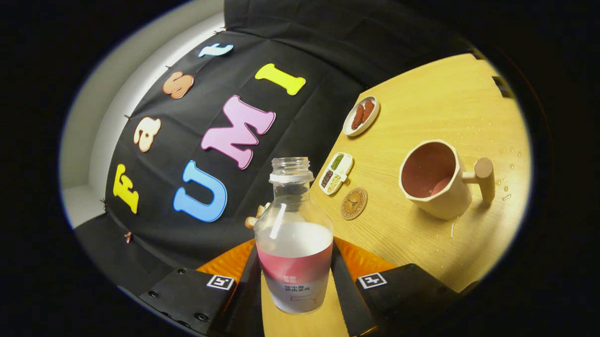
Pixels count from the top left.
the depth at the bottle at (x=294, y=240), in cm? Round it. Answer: Looks like 10 centimeters.
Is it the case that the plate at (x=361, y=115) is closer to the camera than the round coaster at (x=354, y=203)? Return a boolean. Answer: False
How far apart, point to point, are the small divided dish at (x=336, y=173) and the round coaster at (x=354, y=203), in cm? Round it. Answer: Close to 18 centimeters.
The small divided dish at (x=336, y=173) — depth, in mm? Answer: About 562 millimeters.
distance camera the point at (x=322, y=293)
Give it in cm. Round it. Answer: 11 centimeters from the camera.
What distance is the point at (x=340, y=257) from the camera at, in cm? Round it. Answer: About 10 centimeters.
